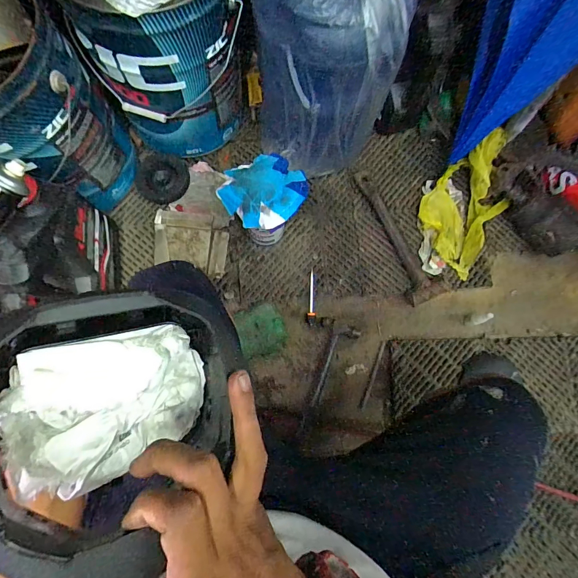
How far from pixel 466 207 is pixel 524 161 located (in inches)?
5.74

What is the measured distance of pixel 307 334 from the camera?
832 mm

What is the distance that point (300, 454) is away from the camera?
79.6 cm

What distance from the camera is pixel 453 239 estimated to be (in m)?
0.835

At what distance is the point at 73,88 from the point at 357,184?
59.8 centimetres

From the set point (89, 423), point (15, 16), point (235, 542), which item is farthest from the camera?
point (15, 16)

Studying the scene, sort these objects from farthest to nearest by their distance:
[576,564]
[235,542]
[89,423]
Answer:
1. [576,564]
2. [89,423]
3. [235,542]

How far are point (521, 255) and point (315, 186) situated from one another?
51.2 centimetres

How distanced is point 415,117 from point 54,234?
79.9 centimetres

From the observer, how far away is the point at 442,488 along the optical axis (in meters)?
0.788

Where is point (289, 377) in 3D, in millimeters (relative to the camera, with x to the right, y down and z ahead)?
(2, 198, 817)

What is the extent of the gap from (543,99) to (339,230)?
488 mm

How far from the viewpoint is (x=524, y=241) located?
84.2cm

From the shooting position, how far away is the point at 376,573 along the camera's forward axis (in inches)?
14.97

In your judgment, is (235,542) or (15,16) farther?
(15,16)

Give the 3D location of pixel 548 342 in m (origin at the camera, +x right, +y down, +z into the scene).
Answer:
(0.592, 0.122, 0.832)

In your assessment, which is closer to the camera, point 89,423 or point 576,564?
point 89,423

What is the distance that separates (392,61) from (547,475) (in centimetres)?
85.1

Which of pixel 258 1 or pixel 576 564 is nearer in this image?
pixel 258 1

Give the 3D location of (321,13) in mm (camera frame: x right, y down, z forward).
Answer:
(46, -391, 519)

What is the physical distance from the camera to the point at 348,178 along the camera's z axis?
2.906 feet

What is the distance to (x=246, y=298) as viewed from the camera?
2.761 feet

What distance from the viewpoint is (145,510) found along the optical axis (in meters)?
0.194
